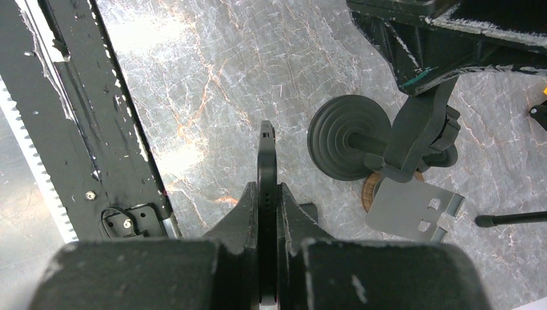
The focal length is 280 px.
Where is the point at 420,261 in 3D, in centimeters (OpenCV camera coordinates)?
(1.8, 1.3, 3.3)

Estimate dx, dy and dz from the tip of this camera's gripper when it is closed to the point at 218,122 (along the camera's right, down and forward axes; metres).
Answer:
(-0.064, -0.058, 0.195)

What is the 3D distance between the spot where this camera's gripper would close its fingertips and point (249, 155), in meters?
0.210

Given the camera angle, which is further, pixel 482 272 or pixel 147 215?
pixel 482 272

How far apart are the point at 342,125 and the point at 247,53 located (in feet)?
0.481

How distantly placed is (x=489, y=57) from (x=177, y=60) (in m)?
0.304

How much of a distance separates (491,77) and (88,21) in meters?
0.515

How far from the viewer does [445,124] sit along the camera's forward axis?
0.557ft

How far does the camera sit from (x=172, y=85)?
32.9 centimetres

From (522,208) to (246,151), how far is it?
17.40 inches

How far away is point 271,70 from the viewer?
1.120ft

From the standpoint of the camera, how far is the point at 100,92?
319 millimetres

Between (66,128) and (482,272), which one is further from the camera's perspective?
(482,272)

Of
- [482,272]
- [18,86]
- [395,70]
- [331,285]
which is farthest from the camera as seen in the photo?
[482,272]

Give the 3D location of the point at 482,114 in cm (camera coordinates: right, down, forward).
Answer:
(30.0, -5.9, 39.3)

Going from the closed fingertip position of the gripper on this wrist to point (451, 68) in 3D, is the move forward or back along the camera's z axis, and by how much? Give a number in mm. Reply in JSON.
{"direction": "back", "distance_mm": 22}

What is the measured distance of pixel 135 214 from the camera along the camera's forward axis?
1.133 feet

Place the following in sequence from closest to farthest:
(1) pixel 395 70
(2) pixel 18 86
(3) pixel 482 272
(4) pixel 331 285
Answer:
(4) pixel 331 285, (1) pixel 395 70, (2) pixel 18 86, (3) pixel 482 272

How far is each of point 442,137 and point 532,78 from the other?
359 mm

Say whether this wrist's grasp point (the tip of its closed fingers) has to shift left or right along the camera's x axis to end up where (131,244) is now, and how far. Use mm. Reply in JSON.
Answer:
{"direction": "left", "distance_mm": 16}

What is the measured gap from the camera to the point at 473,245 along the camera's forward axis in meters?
0.434

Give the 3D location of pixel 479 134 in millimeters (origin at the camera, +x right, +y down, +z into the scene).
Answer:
(299, -31, 398)

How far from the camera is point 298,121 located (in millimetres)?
358

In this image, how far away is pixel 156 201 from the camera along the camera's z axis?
351 millimetres

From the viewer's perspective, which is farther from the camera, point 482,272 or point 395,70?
point 482,272

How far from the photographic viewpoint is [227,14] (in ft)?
1.059

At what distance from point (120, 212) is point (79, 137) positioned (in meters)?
0.100
